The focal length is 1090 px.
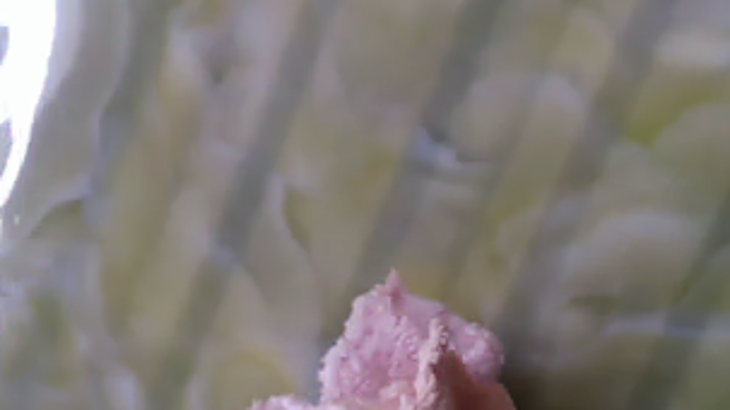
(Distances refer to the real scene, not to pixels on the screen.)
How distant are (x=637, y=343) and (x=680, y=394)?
0.02 meters

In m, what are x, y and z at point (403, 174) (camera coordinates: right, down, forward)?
(0.010, -0.008, 0.284)

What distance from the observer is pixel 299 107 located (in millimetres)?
289

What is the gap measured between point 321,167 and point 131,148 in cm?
5.3

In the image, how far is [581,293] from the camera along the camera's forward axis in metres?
0.28

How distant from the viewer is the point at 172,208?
0.30 m

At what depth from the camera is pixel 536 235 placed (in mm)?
277

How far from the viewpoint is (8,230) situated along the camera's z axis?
0.31 m

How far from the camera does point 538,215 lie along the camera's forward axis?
277 millimetres

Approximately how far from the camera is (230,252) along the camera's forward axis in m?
0.30

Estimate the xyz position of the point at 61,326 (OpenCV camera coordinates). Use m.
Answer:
(-0.084, 0.034, 0.307)

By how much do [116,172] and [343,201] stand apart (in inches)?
2.49

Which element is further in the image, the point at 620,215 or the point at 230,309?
the point at 230,309

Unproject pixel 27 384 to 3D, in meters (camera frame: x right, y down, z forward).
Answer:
(-0.094, 0.051, 0.310)

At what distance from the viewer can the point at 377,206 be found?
11.26 inches

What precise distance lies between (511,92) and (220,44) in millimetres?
78

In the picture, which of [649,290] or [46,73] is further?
[46,73]

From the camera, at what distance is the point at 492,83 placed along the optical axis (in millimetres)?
278

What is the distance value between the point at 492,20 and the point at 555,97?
2.5 centimetres

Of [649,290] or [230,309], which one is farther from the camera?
[230,309]

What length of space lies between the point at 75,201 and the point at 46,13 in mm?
51
